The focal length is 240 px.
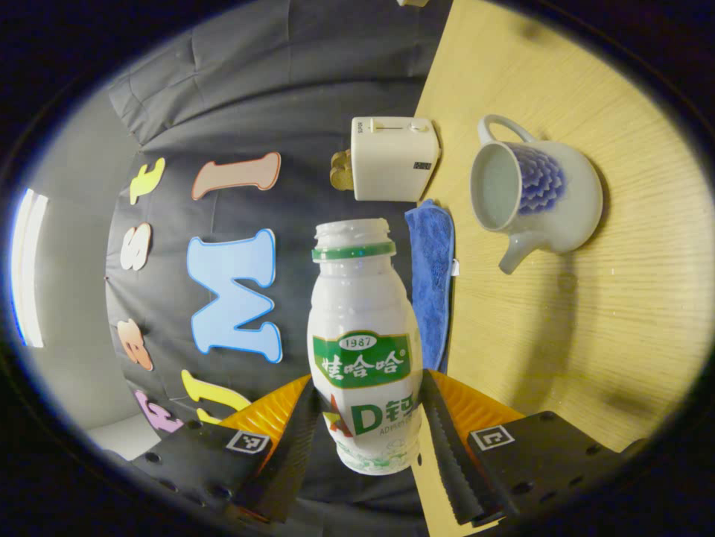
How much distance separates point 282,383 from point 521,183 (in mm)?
691

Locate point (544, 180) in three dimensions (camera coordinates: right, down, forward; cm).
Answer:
(9.6, -5.3, 8.7)

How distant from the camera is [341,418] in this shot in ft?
0.325

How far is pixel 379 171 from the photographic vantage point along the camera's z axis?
1.443ft

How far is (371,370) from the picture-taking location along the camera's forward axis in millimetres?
97

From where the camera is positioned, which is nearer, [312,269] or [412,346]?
[412,346]

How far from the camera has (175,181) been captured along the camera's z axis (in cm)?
65.5

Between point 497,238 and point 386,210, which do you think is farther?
point 386,210

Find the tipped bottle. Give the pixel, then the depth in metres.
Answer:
(363, 351), 0.097 metres

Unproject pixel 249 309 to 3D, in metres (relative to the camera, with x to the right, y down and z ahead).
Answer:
(-0.289, 0.122, 0.585)

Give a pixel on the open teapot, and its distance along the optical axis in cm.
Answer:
(532, 192), 9.0 cm

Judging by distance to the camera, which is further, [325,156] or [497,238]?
[325,156]

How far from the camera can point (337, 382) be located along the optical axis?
97mm

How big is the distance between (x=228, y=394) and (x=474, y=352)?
2.327ft

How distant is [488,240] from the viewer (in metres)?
0.259

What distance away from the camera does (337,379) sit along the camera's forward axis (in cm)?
9.7

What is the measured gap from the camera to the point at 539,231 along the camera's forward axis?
10.2 centimetres

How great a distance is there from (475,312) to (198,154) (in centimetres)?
102.5

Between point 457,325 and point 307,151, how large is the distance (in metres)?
0.656
